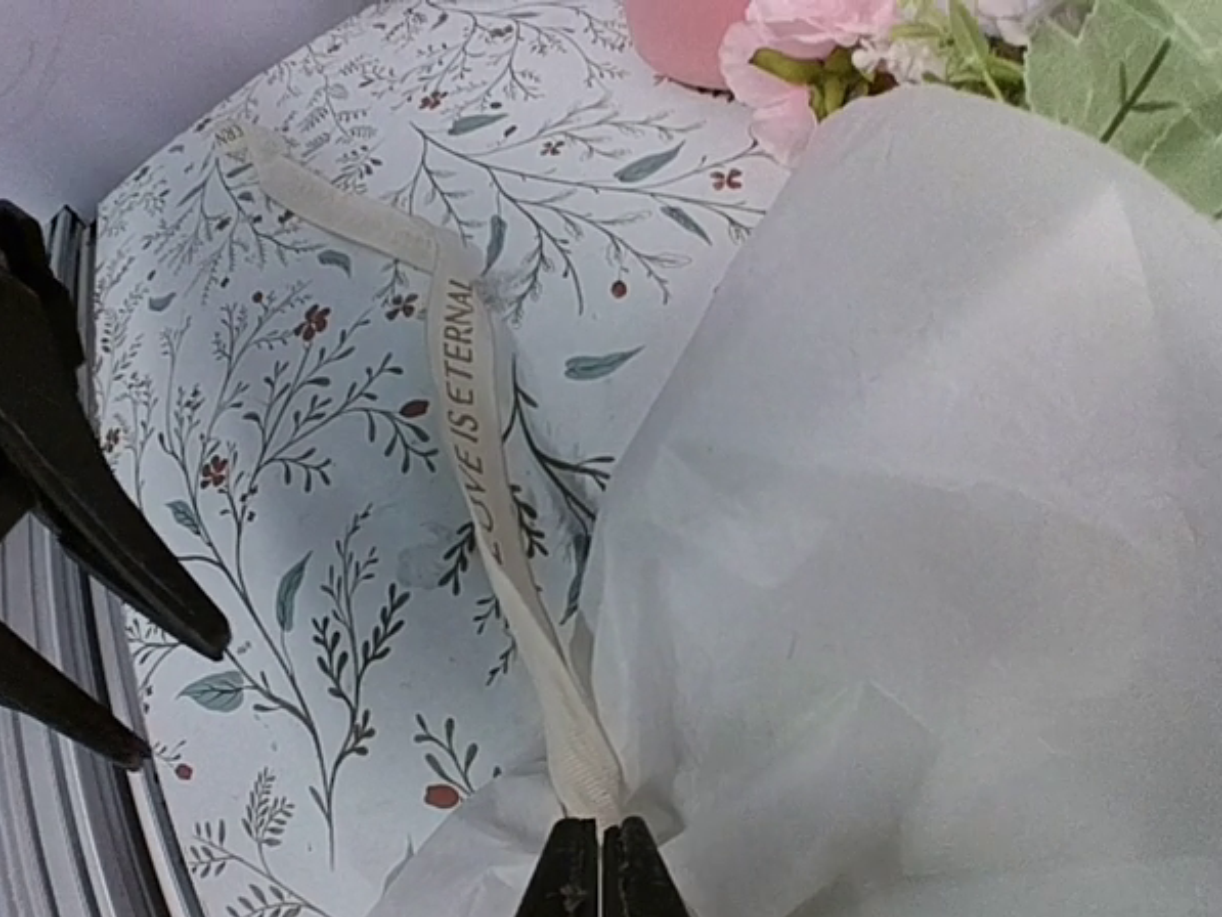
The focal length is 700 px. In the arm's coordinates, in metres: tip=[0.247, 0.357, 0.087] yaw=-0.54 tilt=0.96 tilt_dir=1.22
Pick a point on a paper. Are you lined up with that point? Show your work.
Paper: at (909, 604)
Going straight down, the gripper lands at: (676, 835)
Offset right in the image ≈ 0.050 m
Offset up in the image ≈ 0.032 m
Image right, in the arm's axes = (cos(yaw), sin(yaw)) = (cos(-0.54), sin(-0.54)) = (0.858, -0.514)
Image up, in the arm's axes = (-sin(yaw), cos(yaw)) = (0.514, 0.858)
Move = offset right × image right + offset up × image up = 0.050 × (0.858, -0.514) + 0.032 × (0.514, 0.858) = (0.059, 0.002) m
Target = tip + move = (0.247, 0.357) + (0.059, 0.002) = (0.306, 0.359) m
Length of the move = √(0.059² + 0.002²) = 0.059 m
Lined up (within 0.02 m)? 0.059 ≥ 0.02, so no
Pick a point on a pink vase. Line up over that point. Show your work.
Pink vase: at (678, 31)
Going straight down, the gripper lands at: (676, 835)
Offset right in the image ≈ 0.033 m
Offset up in the image ≈ 0.294 m
Image right, in the arm's axes = (cos(yaw), sin(yaw)) = (cos(-0.54), sin(-0.54)) = (0.858, -0.514)
Image up, in the arm's axes = (-sin(yaw), cos(yaw)) = (0.514, 0.858)
Move = offset right × image right + offset up × image up = 0.033 × (0.858, -0.514) + 0.294 × (0.514, 0.858) = (0.179, 0.235) m
Target = tip + move = (0.247, 0.357) + (0.179, 0.235) = (0.426, 0.592) m
Length of the move = √(0.179² + 0.235²) = 0.295 m
Lined up before the move (within 0.02 m)? 0.295 ≥ 0.02, so no
